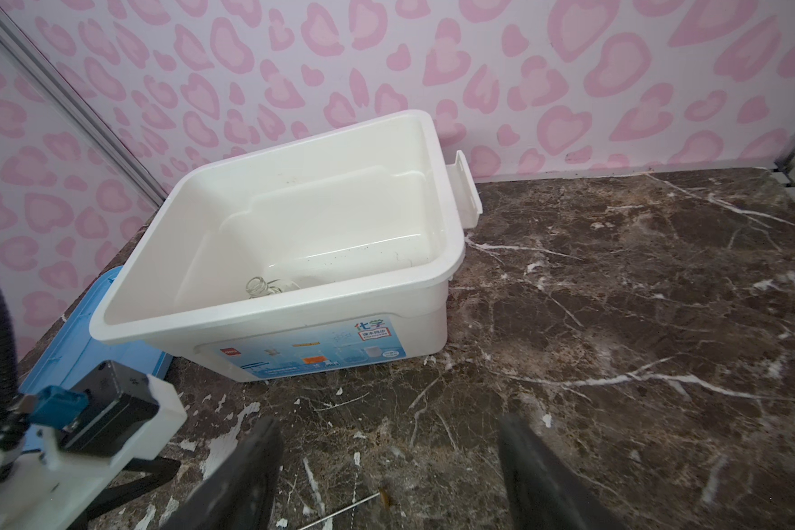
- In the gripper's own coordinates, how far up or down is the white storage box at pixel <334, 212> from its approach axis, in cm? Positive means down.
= 5.3
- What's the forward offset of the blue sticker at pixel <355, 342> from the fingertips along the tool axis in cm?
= 17.7
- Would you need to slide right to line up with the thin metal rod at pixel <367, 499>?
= No.
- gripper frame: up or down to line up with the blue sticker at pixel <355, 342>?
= down
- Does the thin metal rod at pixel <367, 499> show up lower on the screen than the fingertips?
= Yes.
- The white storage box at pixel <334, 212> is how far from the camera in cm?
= 43.9
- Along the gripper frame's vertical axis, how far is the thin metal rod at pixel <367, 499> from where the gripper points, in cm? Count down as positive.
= 22.6
